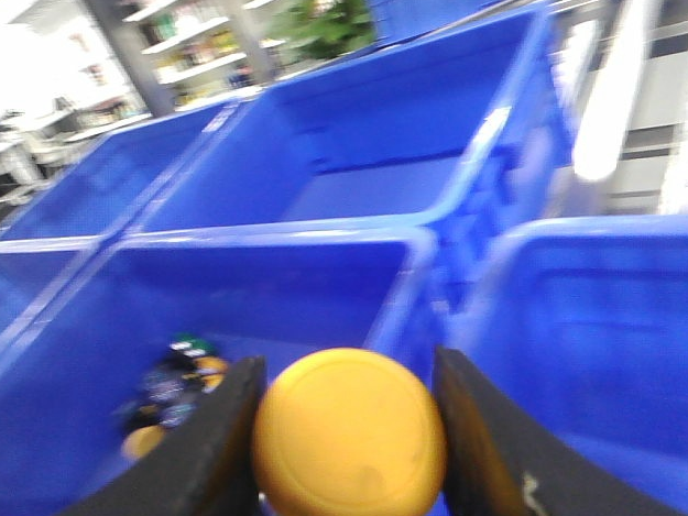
I want to know how far the spot at pixel (565, 281) is from the camera. I need it in cm. 34.0 centimetres
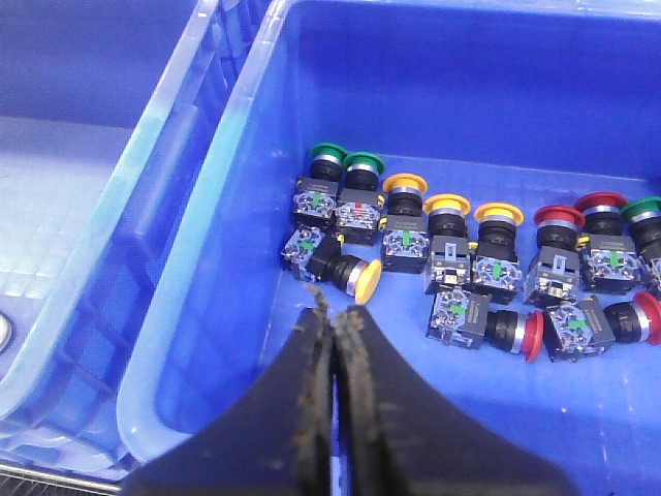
I want to know how far the spot at pixel (445, 114) is from the camera. I need it in cm. 42.9 centimetres
